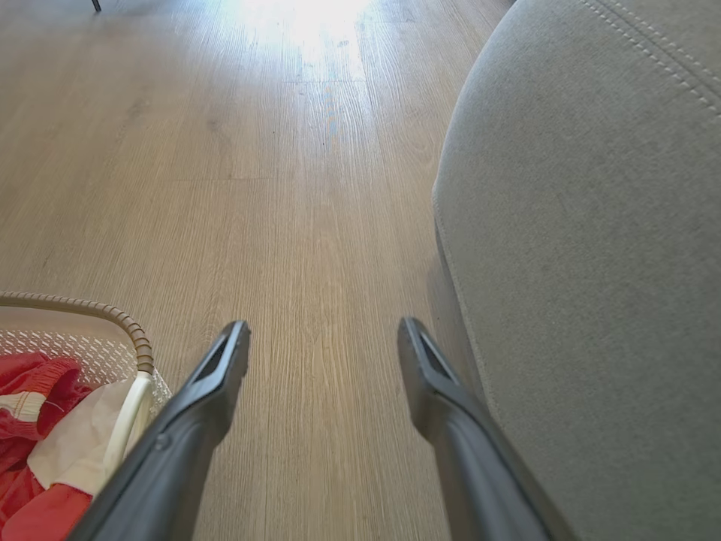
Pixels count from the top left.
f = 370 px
d_depth(the surface at 266,265, the grey seat @ 627,240): 13.0 inches.
the wooden floor @ 260,173 observed depth: 24.2 inches.
Distance (the grey seat @ 627,240, the wooden floor @ 260,173): 21.4 inches.
the surface at 577,200 camera depth: 8.0 inches.
